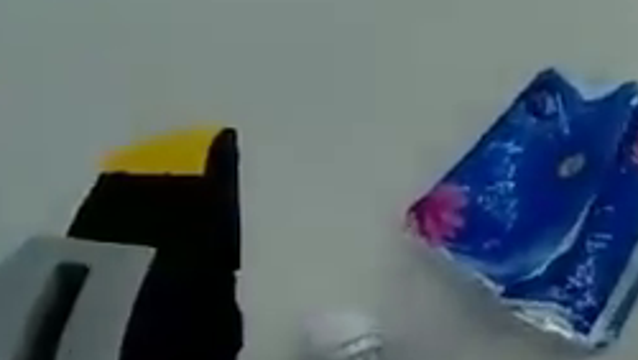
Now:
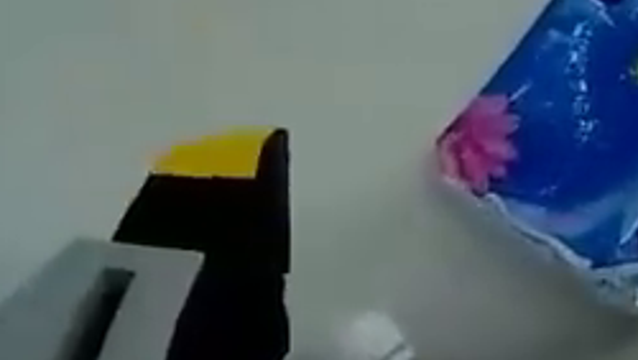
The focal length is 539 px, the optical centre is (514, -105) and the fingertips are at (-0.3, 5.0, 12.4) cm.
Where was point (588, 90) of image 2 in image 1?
[518, 182]
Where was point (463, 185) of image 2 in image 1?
[422, 241]
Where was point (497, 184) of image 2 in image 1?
[448, 242]
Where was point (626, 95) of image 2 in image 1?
[550, 185]
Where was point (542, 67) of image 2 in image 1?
[485, 166]
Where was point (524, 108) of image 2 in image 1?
[471, 192]
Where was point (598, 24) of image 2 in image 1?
[531, 135]
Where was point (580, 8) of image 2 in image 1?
[518, 124]
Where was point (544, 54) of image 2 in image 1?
[487, 157]
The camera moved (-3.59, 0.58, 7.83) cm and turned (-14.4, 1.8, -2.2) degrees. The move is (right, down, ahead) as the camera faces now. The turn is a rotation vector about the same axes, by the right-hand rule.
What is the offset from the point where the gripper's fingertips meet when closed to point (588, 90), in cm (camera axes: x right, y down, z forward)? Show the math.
In image 1: (518, 182)
Lens distortion: noticeable, but triangulation still works here
With the camera's turn undone = (518, 182) rotated by (14.4, -1.8, 2.2) degrees = (494, 25)
Parallax in x = 494 - 588 = -94 px
Pixels from centre = 494 - 514 = -20 px
Depth = (focal length × move right - pixels from centre × move ahead) / parallax = (539 × (-3.59) - (-20) × 7.83) / (-94) = (-1935.01 - (-156.6)) / (-94) = -1778.41 / (-94) = 18.9 cm
Right of the camera ≈ 2.7 cm
Down from the camera ≈ 7.2 cm
From the fingertips = (right, down, depth) - fingertips = (2.7, 7.2, 18.9) - (-0.3, 5.0, 12.4) = (3.0, 2.2, 6.5) cm
Would the fingertips close on that exact spot? no
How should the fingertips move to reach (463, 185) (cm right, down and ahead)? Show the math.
In image 1: (422, 241)
Lens distortion: too large to triangulate
Depth ≈ 15.3 cm
Right of the camera ≈ -1.6 cm
Down from the camera ≈ 9.2 cm
From the fingertips = (right, down, depth) - fingertips = (-1.6, 9.2, 15.3) - (-0.3, 5.0, 12.4) = (-1.3, 4.2, 2.9) cm
Would the fingertips close on that exact spot? no
